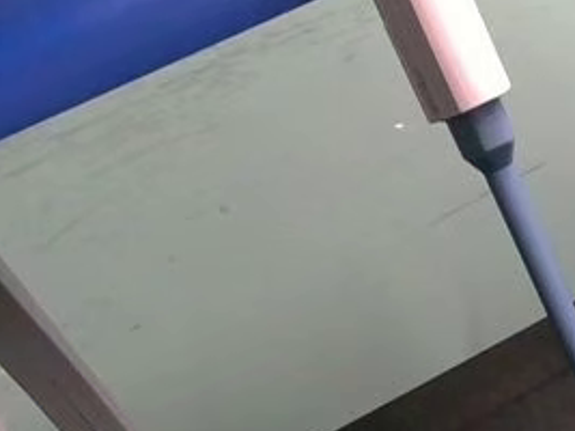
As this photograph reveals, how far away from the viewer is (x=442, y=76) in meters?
0.224

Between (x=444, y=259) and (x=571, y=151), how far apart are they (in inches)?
5.95

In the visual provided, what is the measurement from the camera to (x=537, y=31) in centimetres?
70.1

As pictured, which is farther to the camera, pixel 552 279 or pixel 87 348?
pixel 87 348

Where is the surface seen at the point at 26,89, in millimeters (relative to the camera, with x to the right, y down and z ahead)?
(-71, -35, 252)

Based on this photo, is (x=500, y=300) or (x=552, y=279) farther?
(x=500, y=300)

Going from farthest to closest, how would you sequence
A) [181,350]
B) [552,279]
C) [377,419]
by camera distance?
[181,350] > [377,419] > [552,279]

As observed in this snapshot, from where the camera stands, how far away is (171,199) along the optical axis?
2.259ft

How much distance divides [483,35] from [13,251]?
0.526 m

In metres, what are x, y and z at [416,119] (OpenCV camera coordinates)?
(0.109, -0.080, 0.705)

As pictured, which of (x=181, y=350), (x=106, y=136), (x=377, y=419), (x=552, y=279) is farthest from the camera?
(x=181, y=350)

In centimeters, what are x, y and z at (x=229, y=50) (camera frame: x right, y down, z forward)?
(-4.1, -12.4, 66.2)

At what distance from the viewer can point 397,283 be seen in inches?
29.28

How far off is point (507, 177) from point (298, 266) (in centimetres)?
49.0

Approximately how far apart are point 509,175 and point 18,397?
55.3 cm

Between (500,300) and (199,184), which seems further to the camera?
(500,300)

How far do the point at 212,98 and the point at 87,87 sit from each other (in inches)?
16.49

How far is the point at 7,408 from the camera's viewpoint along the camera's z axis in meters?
0.700

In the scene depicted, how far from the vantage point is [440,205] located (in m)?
0.731

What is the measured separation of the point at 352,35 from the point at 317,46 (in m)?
0.029

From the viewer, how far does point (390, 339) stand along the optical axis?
758mm

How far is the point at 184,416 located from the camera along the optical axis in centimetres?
74.4

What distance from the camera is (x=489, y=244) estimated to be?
2.460 feet
